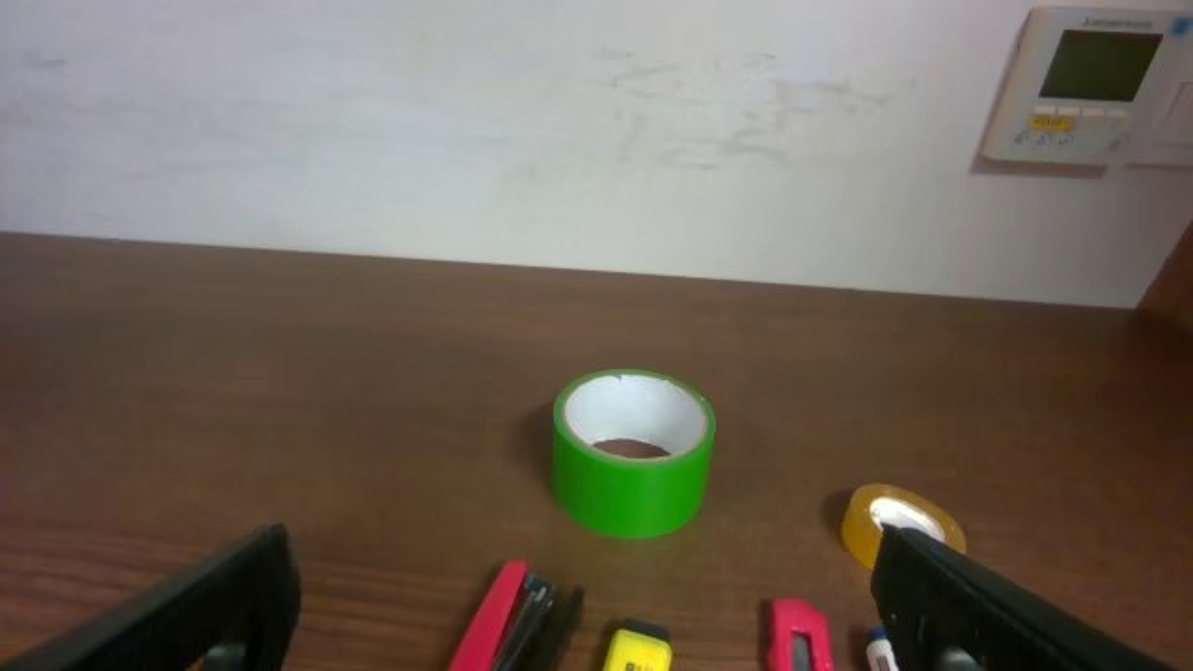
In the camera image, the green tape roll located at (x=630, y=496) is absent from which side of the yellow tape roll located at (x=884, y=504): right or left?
Right
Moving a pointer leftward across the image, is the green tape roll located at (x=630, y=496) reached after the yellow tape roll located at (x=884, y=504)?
Yes
